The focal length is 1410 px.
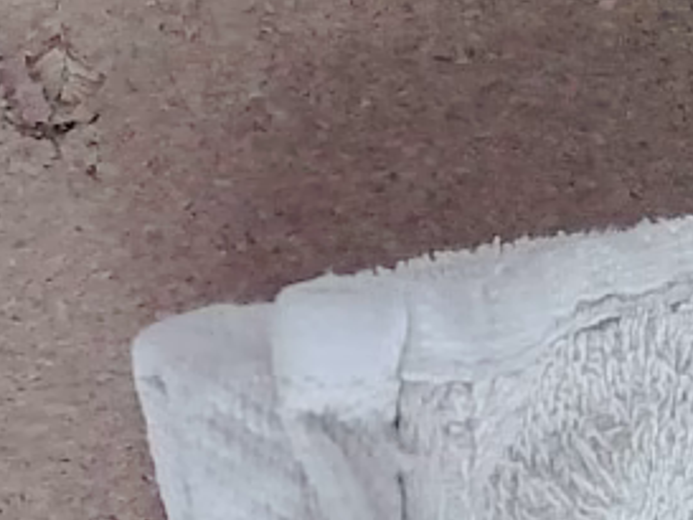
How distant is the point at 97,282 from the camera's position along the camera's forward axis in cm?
17.1

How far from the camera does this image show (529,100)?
18.3 centimetres

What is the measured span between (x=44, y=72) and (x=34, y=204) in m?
0.02

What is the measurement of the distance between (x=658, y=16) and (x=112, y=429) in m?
0.09

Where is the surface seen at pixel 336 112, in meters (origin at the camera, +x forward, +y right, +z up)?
(0.177, -0.001, 0.019)

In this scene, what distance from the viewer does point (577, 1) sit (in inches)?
7.23

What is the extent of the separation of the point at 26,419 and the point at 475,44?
7.5cm

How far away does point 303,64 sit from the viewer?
17.6cm

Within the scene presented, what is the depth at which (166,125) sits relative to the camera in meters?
0.17

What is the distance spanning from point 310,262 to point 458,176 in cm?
2.2

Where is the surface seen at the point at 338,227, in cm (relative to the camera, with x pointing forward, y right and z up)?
(17.8, -0.1, 0.4)

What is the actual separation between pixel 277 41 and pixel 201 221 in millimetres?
25

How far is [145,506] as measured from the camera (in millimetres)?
174

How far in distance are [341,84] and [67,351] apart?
48mm

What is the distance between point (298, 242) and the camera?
0.18 m

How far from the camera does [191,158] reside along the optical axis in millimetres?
173

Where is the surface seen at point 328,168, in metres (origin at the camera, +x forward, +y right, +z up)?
(0.177, -0.002, 0.012)

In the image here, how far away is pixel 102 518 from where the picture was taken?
17.3 centimetres
